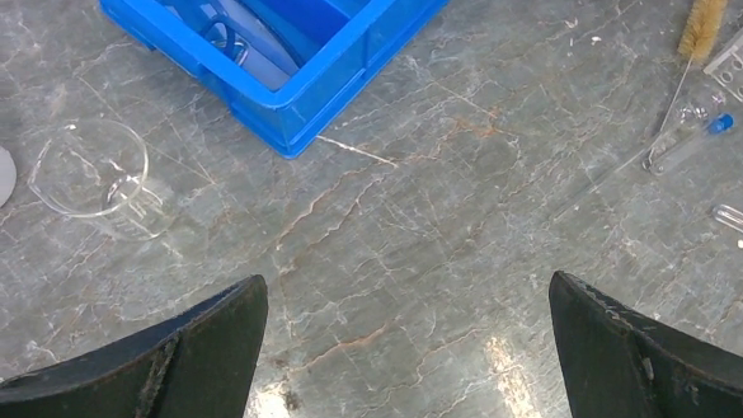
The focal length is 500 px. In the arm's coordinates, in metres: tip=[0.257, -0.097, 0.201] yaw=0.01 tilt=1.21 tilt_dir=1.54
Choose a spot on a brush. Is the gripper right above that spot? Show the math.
Brush: pixel (704, 23)
Going straight down, the gripper lands at: (379, 345)
Offset right in the image ≈ 0.268 m
Offset up in the image ≈ 0.263 m
Image right, in the arm's axes = (cos(yaw), sin(yaw)) = (cos(0.01), sin(0.01)) = (1.000, 0.010)
Image up, in the arm's axes = (-sin(yaw), cos(yaw)) = (-0.010, 1.000)
Move = offset right × image right + offset up × image up = 0.268 × (1.000, 0.010) + 0.263 × (-0.010, 1.000) = (0.265, 0.266) m
Goal = tip + move = (0.257, -0.097) + (0.265, 0.266) = (0.522, 0.169) m
Length of the move = √(0.265² + 0.266²) = 0.375 m
Lined up (within 0.02 m)? 0.375 ≥ 0.02, so no
